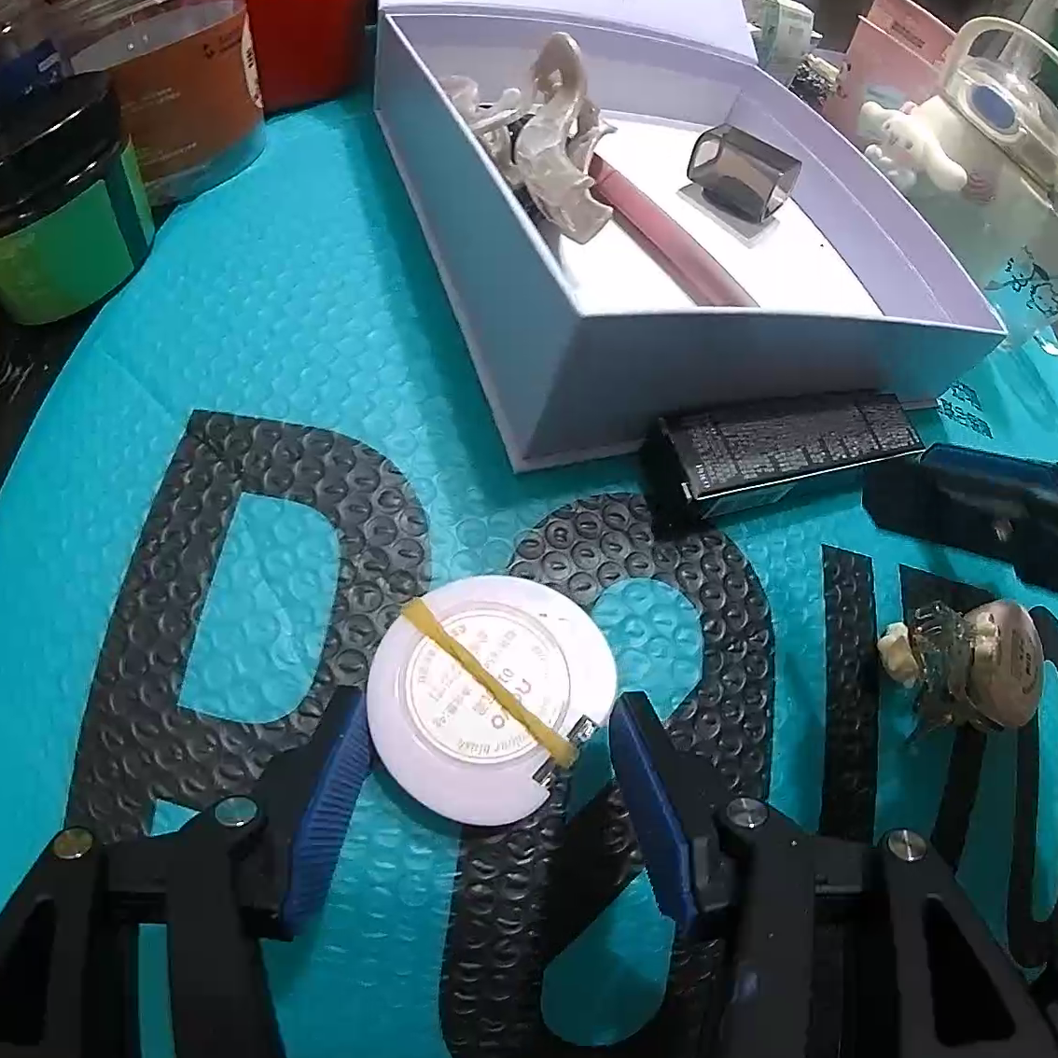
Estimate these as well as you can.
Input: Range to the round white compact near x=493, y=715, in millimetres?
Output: 115 millimetres.
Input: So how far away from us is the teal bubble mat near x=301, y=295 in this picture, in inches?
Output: 6.6 inches.
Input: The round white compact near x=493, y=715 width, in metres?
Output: 0.049 metres.
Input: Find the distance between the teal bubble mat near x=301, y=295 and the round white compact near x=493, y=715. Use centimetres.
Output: 14.3 centimetres.
